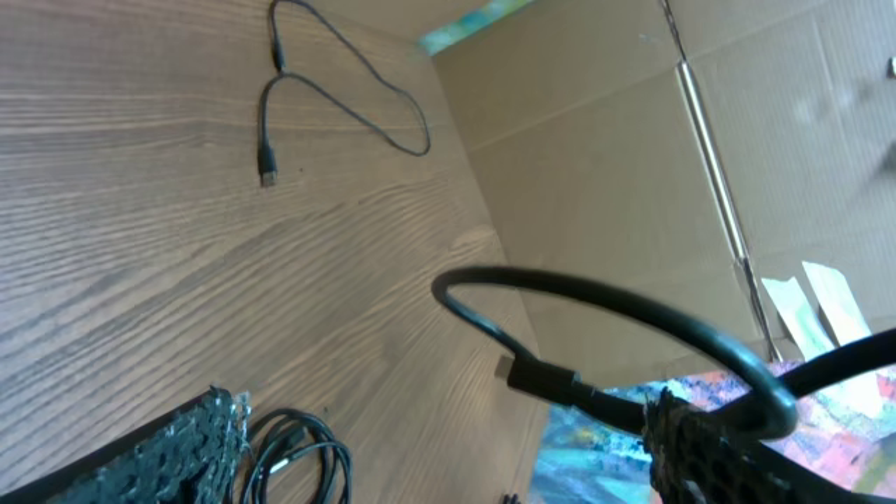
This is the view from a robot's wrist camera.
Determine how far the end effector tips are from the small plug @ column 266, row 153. ~40.2 centimetres
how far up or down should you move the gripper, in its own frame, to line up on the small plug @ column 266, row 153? down by 3.3 centimetres
